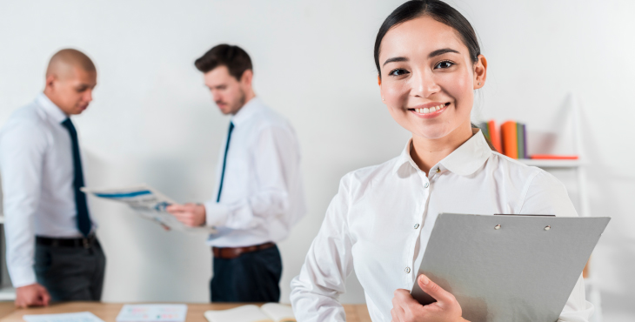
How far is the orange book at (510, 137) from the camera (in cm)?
238.5
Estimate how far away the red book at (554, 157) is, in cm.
239.1
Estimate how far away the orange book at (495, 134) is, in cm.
237.5
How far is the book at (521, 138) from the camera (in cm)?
239.1
